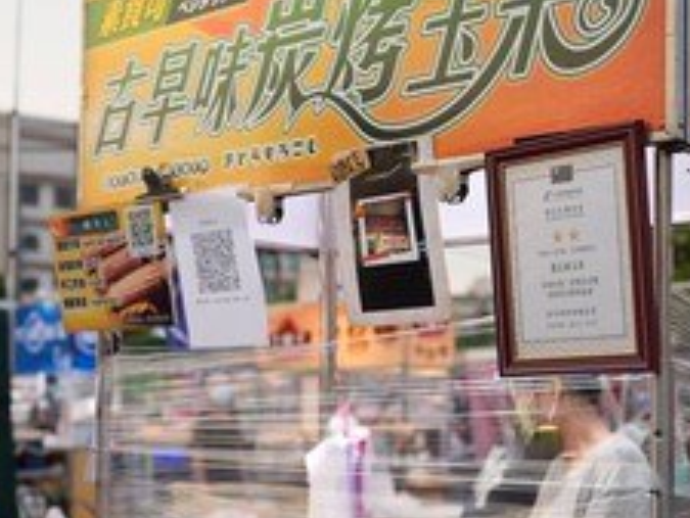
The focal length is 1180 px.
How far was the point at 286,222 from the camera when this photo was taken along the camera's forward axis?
413 cm

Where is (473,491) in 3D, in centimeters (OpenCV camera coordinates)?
(34, 61, 307)

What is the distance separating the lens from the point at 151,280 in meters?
3.33

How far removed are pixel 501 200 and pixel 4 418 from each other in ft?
23.6

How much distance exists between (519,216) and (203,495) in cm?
143

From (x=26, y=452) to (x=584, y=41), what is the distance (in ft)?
42.9

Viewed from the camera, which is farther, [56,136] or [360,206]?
[56,136]

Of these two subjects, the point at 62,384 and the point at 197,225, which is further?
the point at 62,384

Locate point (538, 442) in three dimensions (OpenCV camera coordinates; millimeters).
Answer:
(561, 538, 3423)

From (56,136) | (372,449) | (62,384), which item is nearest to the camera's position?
(372,449)

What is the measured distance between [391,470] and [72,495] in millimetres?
8561

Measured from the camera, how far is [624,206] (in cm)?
223

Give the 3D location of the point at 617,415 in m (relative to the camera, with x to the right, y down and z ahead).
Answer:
(0.80, 0.46, 3.45)

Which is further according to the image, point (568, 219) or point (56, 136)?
point (56, 136)

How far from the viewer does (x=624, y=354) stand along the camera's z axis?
7.27 ft

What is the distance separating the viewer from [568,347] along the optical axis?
2313 millimetres

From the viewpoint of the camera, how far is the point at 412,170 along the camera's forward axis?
2.69 meters

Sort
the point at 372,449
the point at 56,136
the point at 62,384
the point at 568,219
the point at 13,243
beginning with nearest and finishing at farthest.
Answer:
1. the point at 568,219
2. the point at 372,449
3. the point at 13,243
4. the point at 62,384
5. the point at 56,136

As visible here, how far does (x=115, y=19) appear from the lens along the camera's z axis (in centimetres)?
362

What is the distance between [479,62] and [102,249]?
134 cm

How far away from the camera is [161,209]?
3309mm

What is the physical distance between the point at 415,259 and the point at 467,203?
1134 mm

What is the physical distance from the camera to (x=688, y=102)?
229cm
